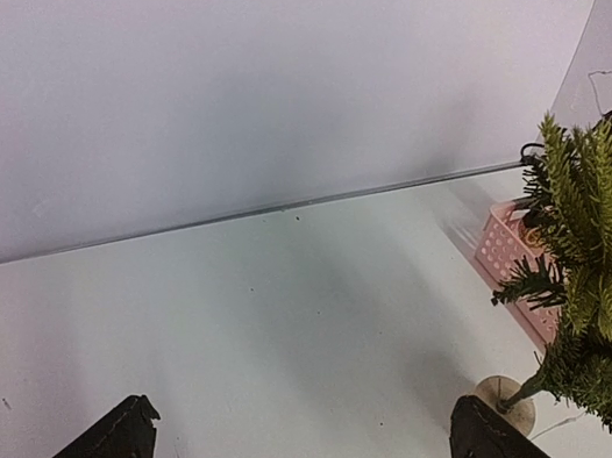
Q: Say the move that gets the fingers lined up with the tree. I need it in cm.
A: Pointing the fingers straight at the tree calls for a shift of 11.7 centimetres to the right and 4.5 centimetres up.
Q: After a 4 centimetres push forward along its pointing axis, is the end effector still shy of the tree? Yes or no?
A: yes
